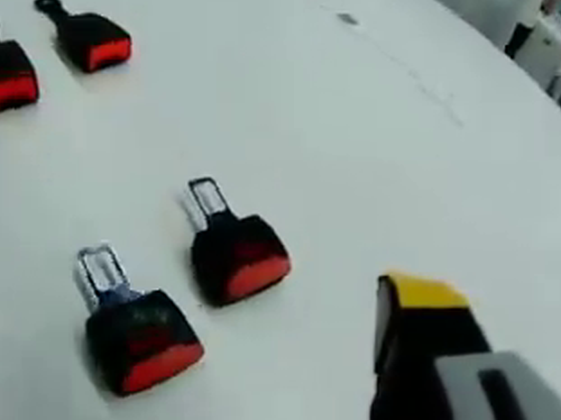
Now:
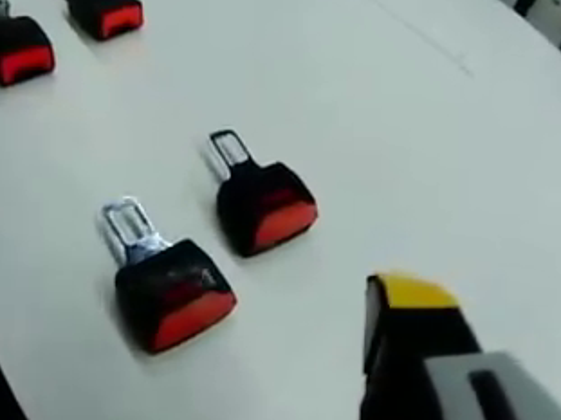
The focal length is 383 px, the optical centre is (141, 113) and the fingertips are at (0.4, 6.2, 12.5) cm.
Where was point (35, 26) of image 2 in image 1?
[21, 53]
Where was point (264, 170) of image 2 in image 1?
[240, 222]
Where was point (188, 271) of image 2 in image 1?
[157, 321]
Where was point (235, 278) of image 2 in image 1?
[204, 329]
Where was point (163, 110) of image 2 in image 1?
[144, 151]
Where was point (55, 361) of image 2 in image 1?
[26, 399]
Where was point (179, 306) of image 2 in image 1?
[148, 353]
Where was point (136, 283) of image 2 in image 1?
[107, 329]
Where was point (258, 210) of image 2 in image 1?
[232, 261]
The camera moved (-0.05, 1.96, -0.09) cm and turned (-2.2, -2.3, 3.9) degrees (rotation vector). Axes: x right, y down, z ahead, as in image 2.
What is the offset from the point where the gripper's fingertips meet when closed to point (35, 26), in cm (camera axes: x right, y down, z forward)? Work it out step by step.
In image 1: (21, 53)
Lens distortion: too large to triangulate
Depth by eye: about 31.4 cm
Right of the camera: about -9.1 cm
Down from the camera: about -7.5 cm
From the fingertips = (right, down, depth) - fingertips = (-9.1, -7.5, 31.4) - (0.4, 6.2, 12.5) = (-9.5, -13.7, 18.9) cm
Between the fingers? no
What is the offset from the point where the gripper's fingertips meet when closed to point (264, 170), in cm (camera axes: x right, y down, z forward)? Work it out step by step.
In image 1: (240, 222)
Lens distortion: too large to triangulate
Depth by eye: about 22.6 cm
Right of the camera: about 7.6 cm
Down from the camera: about 3.5 cm
From the fingertips = (right, down, depth) - fingertips = (7.6, 3.5, 22.6) - (0.4, 6.2, 12.5) = (7.2, -2.7, 10.1) cm
Between the fingers? no
